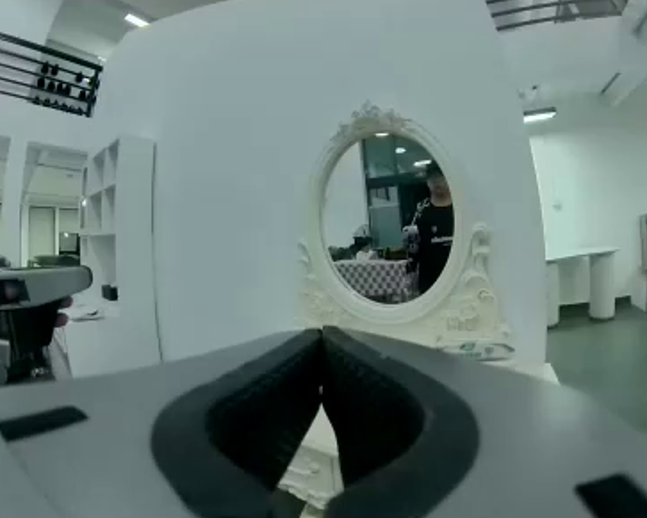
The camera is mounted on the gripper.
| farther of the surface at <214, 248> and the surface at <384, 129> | the surface at <214, 248> |
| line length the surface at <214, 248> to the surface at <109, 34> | 5.157 m |
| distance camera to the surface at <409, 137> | 0.765 m |
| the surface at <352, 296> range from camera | 0.909 m |
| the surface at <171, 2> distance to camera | 2.864 m |
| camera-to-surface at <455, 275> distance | 0.725 m |
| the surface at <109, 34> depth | 2.844 m |
